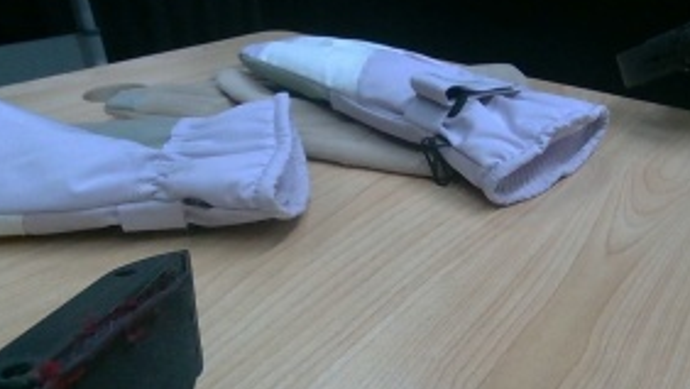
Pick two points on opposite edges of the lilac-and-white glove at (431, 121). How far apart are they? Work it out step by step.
Real span ≈ 22.0 cm
Endpoints: (256, 72), (581, 163)
Span in the image = √((581 - 256)² + (163 - 72)²) = 337 px
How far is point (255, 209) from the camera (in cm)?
22.9
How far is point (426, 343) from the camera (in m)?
0.189
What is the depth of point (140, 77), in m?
0.456
